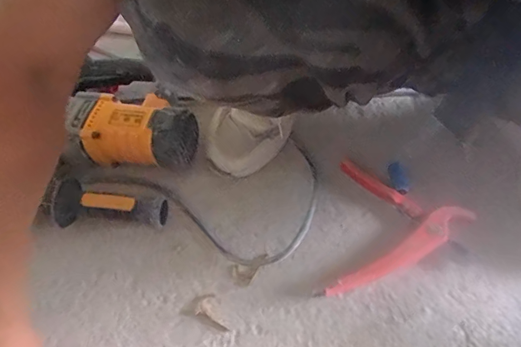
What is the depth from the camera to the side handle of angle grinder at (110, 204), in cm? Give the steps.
Edges: (43, 205), (168, 206)
Real size across the line of sight ≈ 16.3 cm
Size in pixels = √((168 − 43)² + (206 − 205)²) = 125 px
Focal length ≈ 420 px
Distance = focal length × real size / size in pixels = 420 × 16.3 / 125 = 54.8 cm
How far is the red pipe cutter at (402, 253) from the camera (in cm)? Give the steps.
Edges: (314, 294), (475, 216)
Real size across the line of sight ≈ 22.2 cm
Size in pixels = √((475 − 314)² + (294 − 216)²) = 179 px
Distance = focal length × real size / size in pixels = 420 × 22.2 / 179 = 52.1 cm
